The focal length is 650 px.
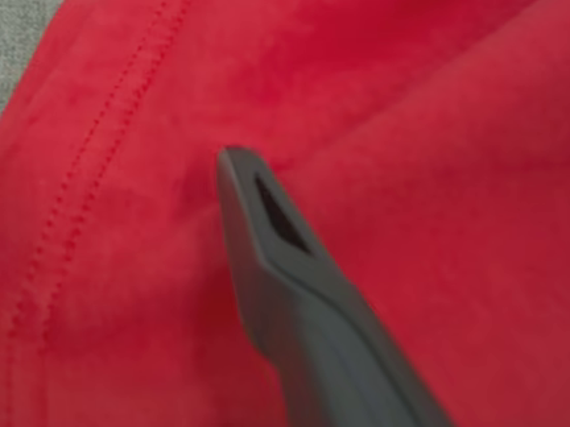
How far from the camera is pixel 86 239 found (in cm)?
10.5

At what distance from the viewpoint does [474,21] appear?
0.169 meters

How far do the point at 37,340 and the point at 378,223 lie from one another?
0.215 feet

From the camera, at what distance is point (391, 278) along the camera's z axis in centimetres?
12.8

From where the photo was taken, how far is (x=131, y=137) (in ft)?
0.380

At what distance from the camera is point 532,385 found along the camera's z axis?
13.1 cm

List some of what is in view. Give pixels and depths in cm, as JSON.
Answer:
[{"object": "jersey", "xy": [425, 178], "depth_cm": 13.1}]

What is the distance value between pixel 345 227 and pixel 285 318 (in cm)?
4.3

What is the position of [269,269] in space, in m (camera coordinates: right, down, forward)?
(-0.002, 0.007, 0.086)

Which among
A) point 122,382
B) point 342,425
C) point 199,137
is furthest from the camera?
point 199,137

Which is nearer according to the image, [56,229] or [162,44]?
[56,229]

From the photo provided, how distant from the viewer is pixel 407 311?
12.7 centimetres

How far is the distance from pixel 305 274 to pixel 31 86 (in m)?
0.069

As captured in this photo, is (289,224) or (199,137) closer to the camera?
(289,224)

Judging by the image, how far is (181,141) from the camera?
120 millimetres

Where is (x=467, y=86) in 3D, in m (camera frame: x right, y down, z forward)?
(0.034, -0.025, 0.136)

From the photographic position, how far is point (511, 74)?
0.453 feet

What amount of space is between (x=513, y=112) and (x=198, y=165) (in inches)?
2.42
